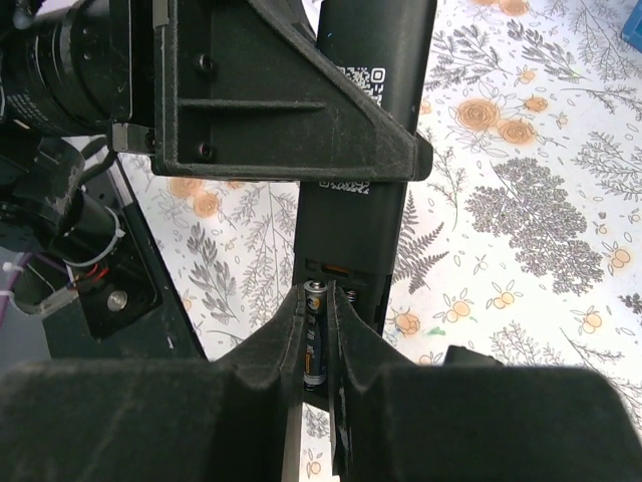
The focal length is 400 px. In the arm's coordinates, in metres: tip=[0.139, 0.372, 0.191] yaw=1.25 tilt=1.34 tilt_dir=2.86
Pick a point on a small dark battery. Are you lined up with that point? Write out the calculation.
Small dark battery: pixel (315, 374)
Going straight down, the gripper lands at: (317, 296)
Offset right in the image ≈ -0.001 m
Offset up in the image ≈ -0.028 m
Image right, in the arm's axes = (cos(yaw), sin(yaw)) = (cos(1.25), sin(1.25)) = (0.315, 0.949)
Image up, in the arm's axes = (-sin(yaw), cos(yaw)) = (-0.949, 0.315)
Move = offset right × image right + offset up × image up = -0.001 × (0.315, 0.949) + (-0.028) × (-0.949, 0.315) = (0.026, -0.010) m
New position = tip + move = (0.139, 0.372) + (0.026, -0.010) = (0.165, 0.362) m
Length of the move = √(0.026² + (-0.010)²) = 0.028 m
Lined up (within 0.02 m)? 0.028 ≥ 0.02, so no
